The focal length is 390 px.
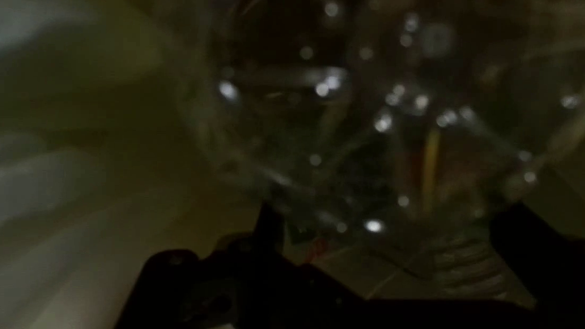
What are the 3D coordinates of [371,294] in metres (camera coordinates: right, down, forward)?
(0.040, 0.066, 0.196)

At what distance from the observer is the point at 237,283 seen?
112 mm

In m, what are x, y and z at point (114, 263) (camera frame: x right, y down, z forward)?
(-0.054, 0.030, 0.121)

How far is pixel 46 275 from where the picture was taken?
0.100m

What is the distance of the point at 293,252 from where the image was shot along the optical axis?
7.48 inches

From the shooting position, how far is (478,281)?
0.190 meters

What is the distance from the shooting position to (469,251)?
0.194 m

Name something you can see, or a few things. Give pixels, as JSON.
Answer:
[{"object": "clear wrapper", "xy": [384, 144]}]

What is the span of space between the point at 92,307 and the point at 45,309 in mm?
13

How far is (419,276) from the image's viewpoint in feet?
0.663

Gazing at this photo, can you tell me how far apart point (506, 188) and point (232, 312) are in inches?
5.27

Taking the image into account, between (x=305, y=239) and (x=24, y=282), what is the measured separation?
0.123 meters

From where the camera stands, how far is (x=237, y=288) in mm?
114

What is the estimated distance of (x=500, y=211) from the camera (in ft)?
0.487
